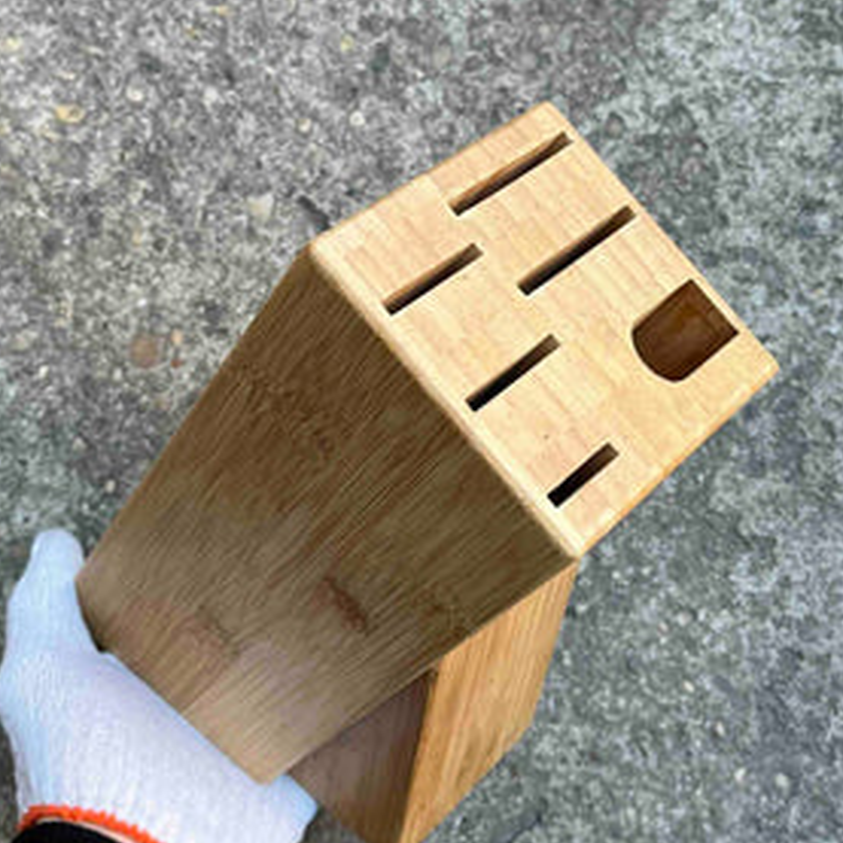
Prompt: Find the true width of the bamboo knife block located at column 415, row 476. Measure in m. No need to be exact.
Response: 0.11 metres

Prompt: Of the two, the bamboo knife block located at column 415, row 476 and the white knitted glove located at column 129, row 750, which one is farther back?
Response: The white knitted glove

